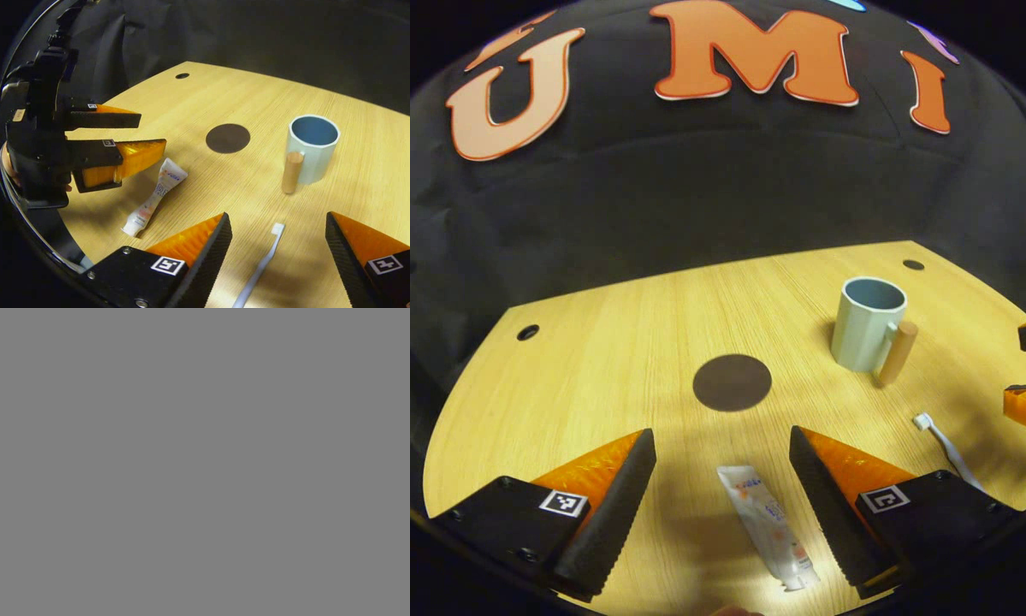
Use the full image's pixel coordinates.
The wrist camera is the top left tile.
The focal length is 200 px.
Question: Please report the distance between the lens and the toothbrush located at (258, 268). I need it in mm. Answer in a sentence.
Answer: The camera sees the toothbrush located at (258, 268) at a depth of 213 millimeters.

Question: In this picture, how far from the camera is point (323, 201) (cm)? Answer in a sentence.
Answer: Point (323, 201) is at a depth of 25.6 centimeters.

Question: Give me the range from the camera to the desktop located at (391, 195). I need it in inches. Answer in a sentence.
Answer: The desktop located at (391, 195) appears at a camera distance of 8.4 inches.

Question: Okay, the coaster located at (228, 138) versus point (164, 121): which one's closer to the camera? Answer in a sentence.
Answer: Depth-wise, of the coaster located at (228, 138) and point (164, 121), the nearer is the coaster located at (228, 138).

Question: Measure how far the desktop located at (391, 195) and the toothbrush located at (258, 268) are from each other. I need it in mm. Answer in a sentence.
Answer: The actual distance between the desktop located at (391, 195) and the toothbrush located at (258, 268) is close to 260 millimeters.

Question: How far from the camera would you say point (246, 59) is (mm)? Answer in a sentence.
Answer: The z-distance from the camera to point (246, 59) is 556 millimeters.

